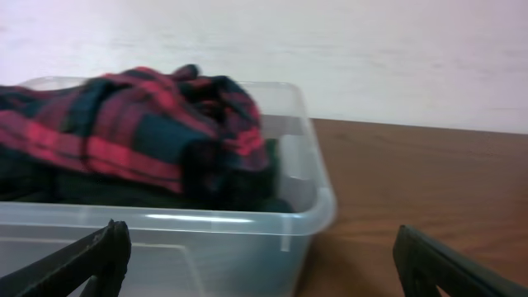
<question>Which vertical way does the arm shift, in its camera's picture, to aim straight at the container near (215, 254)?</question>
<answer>down</answer>
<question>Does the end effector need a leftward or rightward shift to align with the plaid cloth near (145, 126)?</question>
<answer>left</answer>
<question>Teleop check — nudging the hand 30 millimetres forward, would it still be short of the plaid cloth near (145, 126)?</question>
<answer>yes</answer>
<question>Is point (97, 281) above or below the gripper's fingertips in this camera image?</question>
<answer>below</answer>
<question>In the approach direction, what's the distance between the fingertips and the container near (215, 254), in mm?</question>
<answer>68</answer>
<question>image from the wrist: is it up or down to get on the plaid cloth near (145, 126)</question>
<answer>up</answer>
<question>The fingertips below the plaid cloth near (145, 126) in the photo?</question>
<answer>yes</answer>
